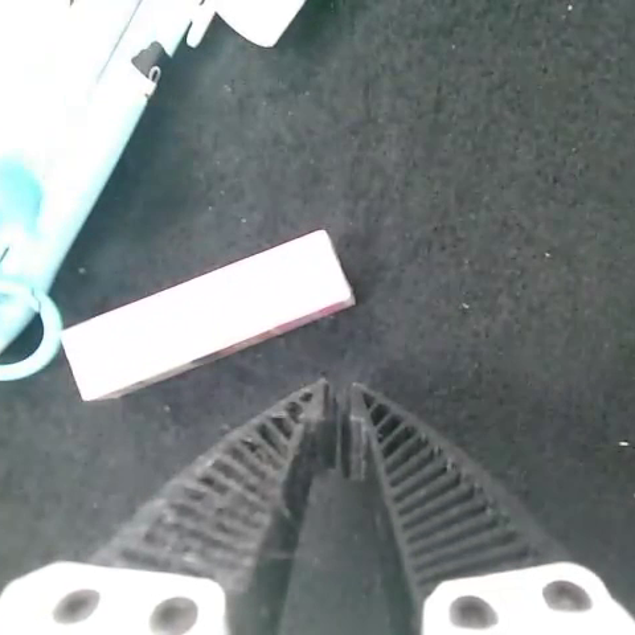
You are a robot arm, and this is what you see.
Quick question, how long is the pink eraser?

Probably 0.08 m.

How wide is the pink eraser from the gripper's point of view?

About 0.02 m, judging by the image.

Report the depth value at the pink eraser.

The camera is 0.16 m from the pink eraser.

